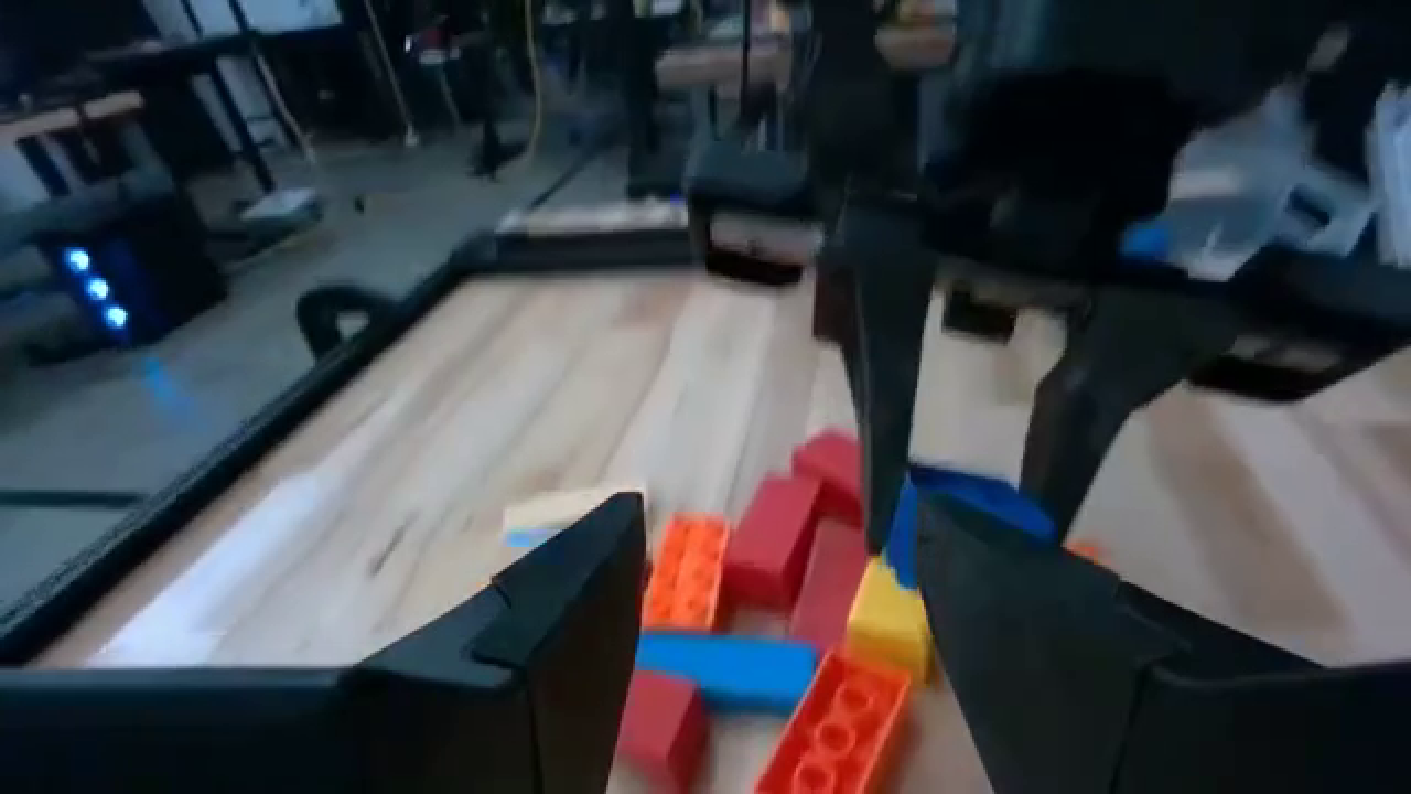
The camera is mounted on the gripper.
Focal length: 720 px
(1) i want the yellow block at (x=889, y=629) where the blue block at (x=752, y=671) is. how far left/right, up/down and forward/back in camera terms? In centimetres, please. Count left and down and forward as positive. Return JSON.
Solution: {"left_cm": 5.0, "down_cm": 1.9, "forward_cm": 0.9}
(2) Is the red block at (x=772, y=539) narrow enough to fit between fingers with a 6 centimeters opening? Return JSON.
Solution: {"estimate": true}
(3) what's the camera-frame offset from the orange brick at (x=684, y=587) to the blue block at (x=752, y=671) (left/right, up/down, forward/back)? In centimetres, please. Use signs: + is left and down and forward. Return JSON.
Solution: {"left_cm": -2.7, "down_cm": 2.4, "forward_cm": -3.3}
(4) In image coordinates, must the blue block at (x=752, y=671) move up or down to reach the red block at (x=772, y=539)? Return JSON.
Solution: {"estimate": "up"}
